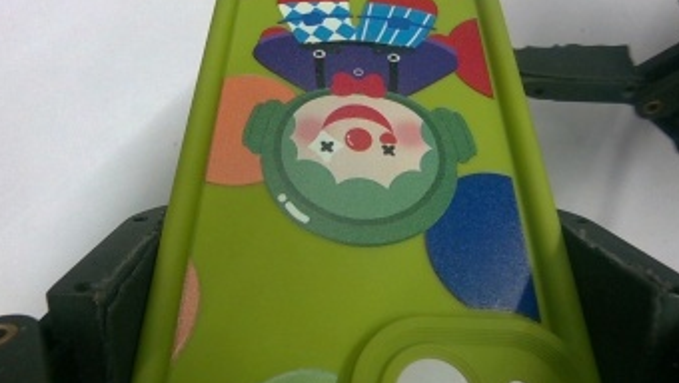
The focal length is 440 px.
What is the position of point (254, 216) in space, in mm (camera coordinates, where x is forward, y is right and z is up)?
(79, -16, -5)

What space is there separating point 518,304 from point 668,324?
0.020m

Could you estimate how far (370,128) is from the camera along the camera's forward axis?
3.55 inches

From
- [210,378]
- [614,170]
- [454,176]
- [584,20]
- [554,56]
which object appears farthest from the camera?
[584,20]

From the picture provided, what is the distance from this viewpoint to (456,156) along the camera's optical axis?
0.089m

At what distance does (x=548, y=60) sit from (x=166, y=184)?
157 mm

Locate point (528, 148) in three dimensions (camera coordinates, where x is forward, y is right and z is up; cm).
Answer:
(9.0, 3.8, 0.9)

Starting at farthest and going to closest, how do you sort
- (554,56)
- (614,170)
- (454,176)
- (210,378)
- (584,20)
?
(584,20)
(614,170)
(554,56)
(454,176)
(210,378)

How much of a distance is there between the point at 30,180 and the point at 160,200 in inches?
2.19

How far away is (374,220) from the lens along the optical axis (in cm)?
8.0

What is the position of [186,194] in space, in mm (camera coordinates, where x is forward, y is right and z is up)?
(79, -29, -1)

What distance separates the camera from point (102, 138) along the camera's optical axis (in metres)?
0.187

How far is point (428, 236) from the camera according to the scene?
80 mm

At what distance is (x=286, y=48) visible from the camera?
9.9cm

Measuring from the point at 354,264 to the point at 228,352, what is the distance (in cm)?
2.6

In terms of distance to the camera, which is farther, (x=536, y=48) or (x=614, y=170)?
(x=614, y=170)

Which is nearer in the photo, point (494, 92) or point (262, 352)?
point (262, 352)

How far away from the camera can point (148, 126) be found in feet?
0.633

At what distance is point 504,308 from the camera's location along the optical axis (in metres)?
0.075

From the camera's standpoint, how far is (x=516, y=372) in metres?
0.069

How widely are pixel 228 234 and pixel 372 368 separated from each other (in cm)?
3.4

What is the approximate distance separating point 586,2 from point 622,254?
253 mm

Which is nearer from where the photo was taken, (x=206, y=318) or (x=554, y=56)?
(x=206, y=318)
